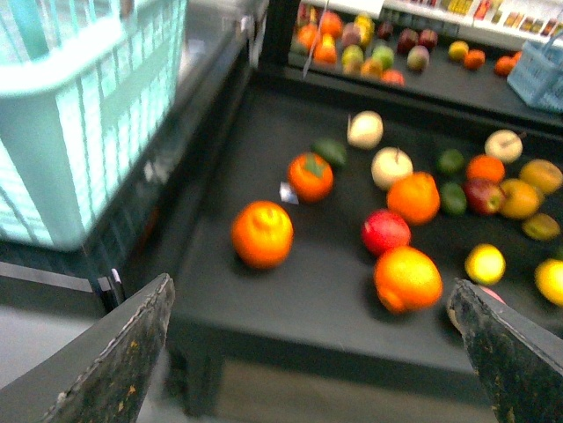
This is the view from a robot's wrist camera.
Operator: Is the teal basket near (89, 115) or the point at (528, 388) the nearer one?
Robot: point at (528, 388)
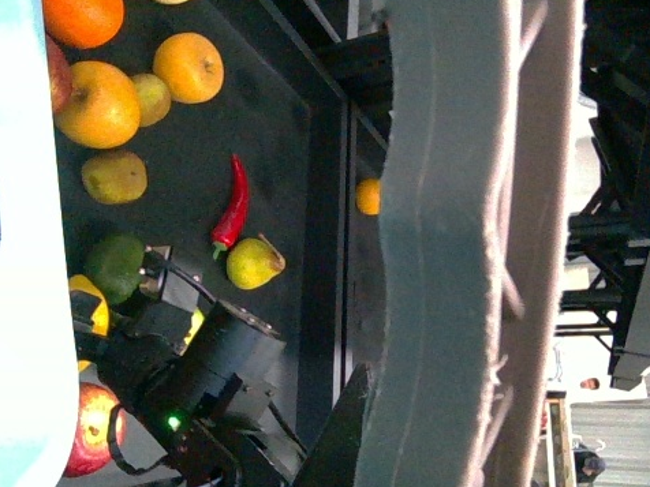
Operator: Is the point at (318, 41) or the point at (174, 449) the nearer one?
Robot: point at (174, 449)
